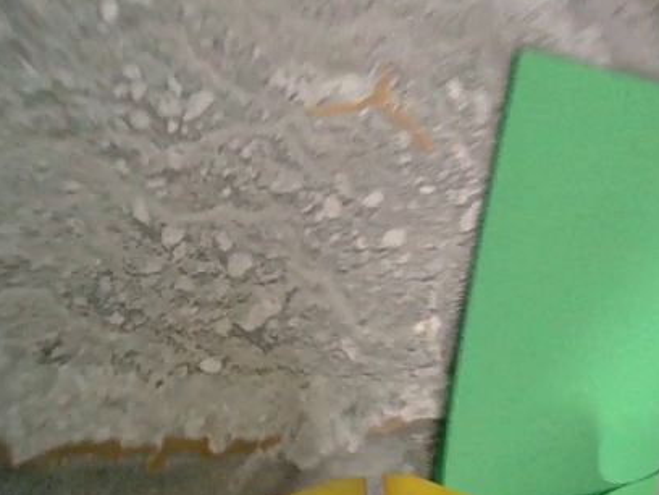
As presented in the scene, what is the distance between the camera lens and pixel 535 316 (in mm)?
118

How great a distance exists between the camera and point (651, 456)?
0.170m

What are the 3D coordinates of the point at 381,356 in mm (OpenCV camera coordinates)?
(8, 17, 98)

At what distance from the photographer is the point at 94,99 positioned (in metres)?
0.064

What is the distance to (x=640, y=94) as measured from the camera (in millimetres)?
117

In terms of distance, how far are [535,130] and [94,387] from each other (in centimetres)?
7.6

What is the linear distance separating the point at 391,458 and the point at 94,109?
0.073 m

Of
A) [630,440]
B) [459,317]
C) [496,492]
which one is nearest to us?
[459,317]

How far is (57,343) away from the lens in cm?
6.9

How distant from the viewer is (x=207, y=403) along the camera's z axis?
0.082 m

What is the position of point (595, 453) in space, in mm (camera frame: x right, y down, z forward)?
(65, 50, 149)

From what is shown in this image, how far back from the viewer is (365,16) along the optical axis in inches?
3.11

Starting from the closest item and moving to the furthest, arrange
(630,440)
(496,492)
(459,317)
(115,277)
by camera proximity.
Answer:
(115,277) < (459,317) < (496,492) < (630,440)

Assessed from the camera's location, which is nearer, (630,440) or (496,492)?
(496,492)

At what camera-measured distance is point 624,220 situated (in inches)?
4.98

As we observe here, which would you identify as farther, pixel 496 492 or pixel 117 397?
pixel 496 492

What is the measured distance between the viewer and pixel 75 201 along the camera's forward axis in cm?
6.6

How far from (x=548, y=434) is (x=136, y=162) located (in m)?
0.106

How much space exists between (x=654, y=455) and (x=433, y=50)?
0.142 m

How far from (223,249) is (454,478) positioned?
71 mm

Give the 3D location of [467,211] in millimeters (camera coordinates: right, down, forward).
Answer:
(22, -6, 99)
